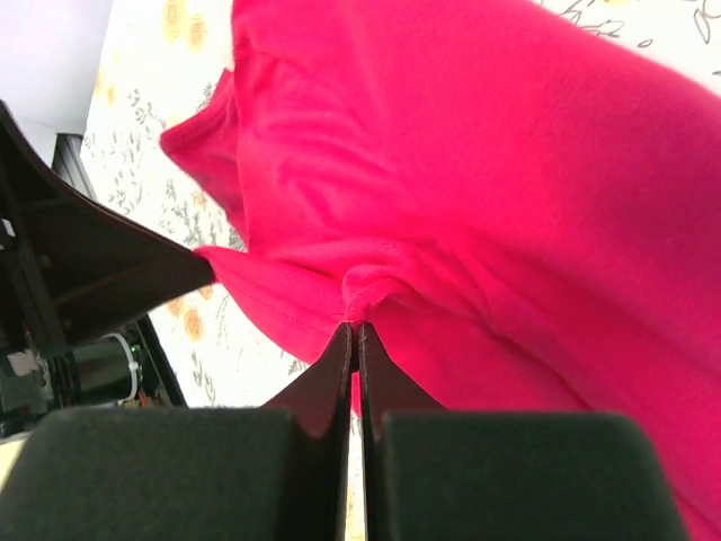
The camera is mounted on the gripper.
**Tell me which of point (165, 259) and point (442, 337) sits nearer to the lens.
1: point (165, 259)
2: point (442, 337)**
2

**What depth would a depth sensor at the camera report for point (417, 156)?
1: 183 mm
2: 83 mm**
1

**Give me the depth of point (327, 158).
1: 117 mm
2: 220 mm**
2

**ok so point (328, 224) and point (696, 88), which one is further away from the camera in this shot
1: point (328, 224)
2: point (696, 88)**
1

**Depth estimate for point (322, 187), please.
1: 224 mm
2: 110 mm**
1

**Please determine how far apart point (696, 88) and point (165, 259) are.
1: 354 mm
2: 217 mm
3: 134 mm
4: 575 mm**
2

